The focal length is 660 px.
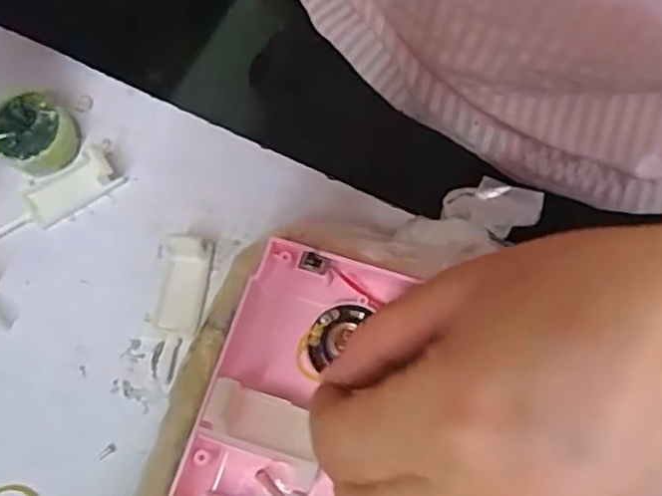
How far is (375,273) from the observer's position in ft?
0.801

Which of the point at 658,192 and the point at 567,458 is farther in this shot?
the point at 658,192

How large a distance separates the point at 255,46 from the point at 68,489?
1.018 meters

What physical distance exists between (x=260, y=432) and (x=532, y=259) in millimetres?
112

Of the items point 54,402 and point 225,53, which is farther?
point 225,53

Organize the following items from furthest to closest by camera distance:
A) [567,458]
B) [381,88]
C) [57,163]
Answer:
[381,88] → [57,163] → [567,458]

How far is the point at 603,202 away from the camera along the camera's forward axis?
328 millimetres

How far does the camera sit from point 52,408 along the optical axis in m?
0.270

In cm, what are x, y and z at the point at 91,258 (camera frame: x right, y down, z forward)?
(-10.3, 0.5, 29.0)

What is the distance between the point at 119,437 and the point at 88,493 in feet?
0.075

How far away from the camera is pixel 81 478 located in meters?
0.260

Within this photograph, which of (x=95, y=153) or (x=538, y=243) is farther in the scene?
(x=95, y=153)

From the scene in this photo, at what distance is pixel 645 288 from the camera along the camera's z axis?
0.527 ft

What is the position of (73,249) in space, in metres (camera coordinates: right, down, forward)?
(-0.112, 0.001, 0.291)

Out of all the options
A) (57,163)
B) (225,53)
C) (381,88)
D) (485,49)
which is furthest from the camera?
(225,53)

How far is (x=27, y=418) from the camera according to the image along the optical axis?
269 millimetres

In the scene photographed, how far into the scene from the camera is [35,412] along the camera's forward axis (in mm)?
270

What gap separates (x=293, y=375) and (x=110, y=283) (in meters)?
0.098

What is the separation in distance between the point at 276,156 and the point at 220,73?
0.918 metres

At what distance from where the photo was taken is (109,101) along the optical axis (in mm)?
310

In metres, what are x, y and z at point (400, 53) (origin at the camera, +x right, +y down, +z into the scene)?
(0.034, -0.096, 0.325)

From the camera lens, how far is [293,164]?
29.6 cm

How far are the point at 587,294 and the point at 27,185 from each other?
0.796ft
